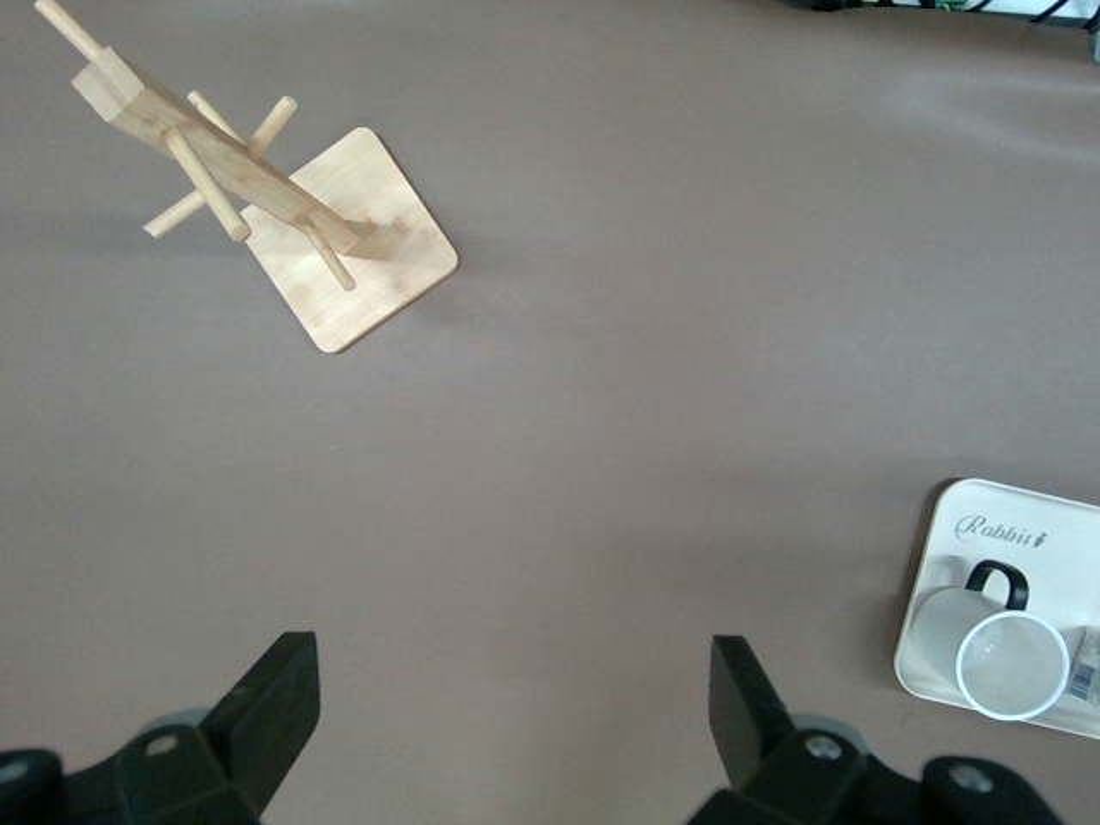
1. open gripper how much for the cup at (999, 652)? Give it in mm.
roughly 93 mm
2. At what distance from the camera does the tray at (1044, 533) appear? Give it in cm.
Maybe 64 cm.
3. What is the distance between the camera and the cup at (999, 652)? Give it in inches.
I'd estimate 24 in.
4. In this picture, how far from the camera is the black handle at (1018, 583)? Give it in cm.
Roughly 58 cm.
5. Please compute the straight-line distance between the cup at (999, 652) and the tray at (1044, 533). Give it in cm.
12 cm
